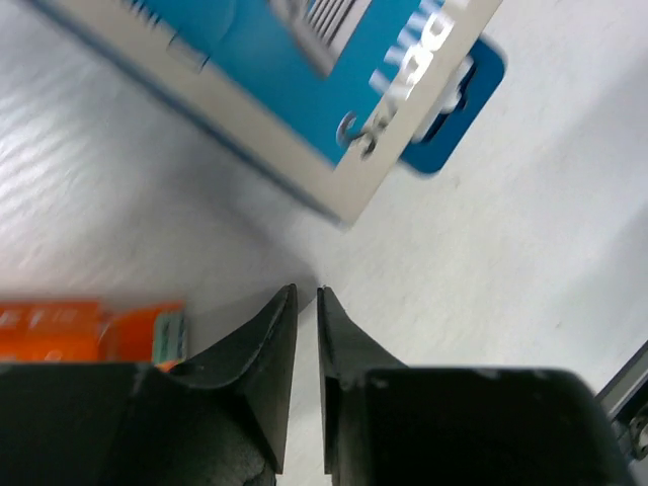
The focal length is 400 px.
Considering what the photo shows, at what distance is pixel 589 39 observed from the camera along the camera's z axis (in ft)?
0.603

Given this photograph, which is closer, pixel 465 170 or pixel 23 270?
pixel 23 270

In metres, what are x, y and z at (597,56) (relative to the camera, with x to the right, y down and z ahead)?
(0.133, -0.092, 0.189)

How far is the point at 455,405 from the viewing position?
0.031m

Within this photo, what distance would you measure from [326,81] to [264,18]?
21 mm

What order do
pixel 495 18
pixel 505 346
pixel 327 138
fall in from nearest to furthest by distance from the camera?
pixel 327 138 < pixel 495 18 < pixel 505 346

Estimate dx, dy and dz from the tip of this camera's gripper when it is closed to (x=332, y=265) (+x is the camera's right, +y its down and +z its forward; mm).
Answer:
(9, -10, 8)

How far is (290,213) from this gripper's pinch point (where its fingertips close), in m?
0.031

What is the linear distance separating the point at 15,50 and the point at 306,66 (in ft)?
0.242

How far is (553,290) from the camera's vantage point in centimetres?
22.6

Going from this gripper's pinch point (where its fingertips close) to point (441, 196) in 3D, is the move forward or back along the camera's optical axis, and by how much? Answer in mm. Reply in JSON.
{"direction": "forward", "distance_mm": 22}

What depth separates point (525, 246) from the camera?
0.672ft

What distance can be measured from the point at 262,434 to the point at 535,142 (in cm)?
17.9

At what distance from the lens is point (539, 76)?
0.579 ft

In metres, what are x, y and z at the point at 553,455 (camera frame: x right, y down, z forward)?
(0.017, 0.015, 0.029)

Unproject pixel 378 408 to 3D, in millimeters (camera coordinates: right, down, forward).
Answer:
(4, 13, 32)

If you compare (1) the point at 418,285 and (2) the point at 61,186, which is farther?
(1) the point at 418,285

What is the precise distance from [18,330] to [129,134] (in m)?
0.063

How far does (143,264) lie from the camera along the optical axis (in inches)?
5.00

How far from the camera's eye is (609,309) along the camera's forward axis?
25.8 cm

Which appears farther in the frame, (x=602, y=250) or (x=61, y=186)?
(x=602, y=250)

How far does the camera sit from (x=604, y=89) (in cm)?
19.8

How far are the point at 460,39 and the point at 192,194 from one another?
0.093 m

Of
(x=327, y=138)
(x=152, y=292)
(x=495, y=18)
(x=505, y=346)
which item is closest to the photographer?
(x=327, y=138)

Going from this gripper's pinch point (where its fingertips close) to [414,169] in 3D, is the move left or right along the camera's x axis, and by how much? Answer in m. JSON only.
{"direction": "right", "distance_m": 0.036}

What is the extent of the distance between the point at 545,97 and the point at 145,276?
0.611ft

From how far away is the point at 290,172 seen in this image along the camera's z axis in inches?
4.07
